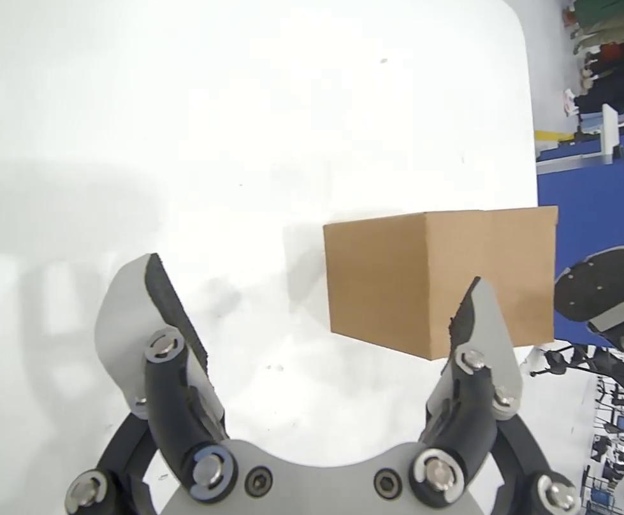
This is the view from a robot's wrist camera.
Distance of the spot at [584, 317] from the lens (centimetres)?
19.4 centimetres
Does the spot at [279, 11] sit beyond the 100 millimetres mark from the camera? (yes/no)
yes
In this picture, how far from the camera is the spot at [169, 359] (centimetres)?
7.4 centimetres
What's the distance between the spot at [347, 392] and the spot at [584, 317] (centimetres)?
17.7 centimetres
